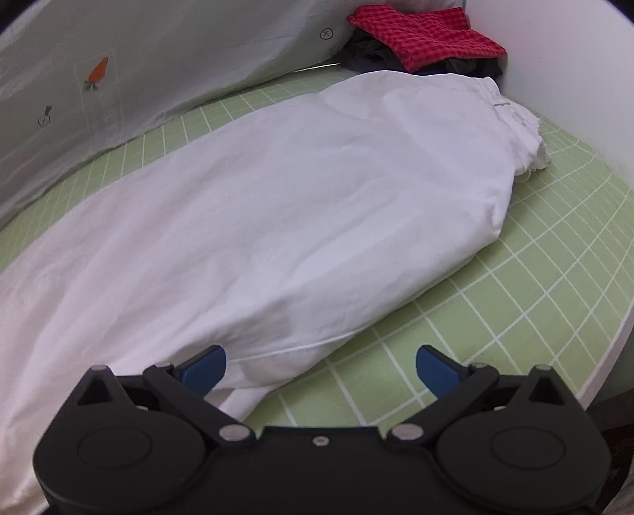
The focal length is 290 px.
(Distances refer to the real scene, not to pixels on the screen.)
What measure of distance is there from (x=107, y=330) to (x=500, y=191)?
356 mm

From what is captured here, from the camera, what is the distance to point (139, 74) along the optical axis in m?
0.33

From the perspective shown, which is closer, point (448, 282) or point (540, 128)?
point (448, 282)

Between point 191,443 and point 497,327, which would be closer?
point 191,443

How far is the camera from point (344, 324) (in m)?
0.18

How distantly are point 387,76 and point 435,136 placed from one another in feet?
0.52

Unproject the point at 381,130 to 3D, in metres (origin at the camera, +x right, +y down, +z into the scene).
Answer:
(0.065, -0.161, 0.298)

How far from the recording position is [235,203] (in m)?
0.25

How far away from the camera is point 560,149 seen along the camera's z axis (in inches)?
13.70

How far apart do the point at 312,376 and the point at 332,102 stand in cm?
32.6

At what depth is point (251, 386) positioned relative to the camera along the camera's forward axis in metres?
0.15

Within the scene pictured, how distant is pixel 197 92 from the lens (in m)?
0.42

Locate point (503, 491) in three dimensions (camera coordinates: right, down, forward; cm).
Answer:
(3.1, 3.7, 3.3)

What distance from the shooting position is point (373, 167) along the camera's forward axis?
266 mm

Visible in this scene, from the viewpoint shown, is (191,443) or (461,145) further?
(461,145)

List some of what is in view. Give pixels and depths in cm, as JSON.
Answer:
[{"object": "white garment", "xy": [277, 206], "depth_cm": 24.3}]

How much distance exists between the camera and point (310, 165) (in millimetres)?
271
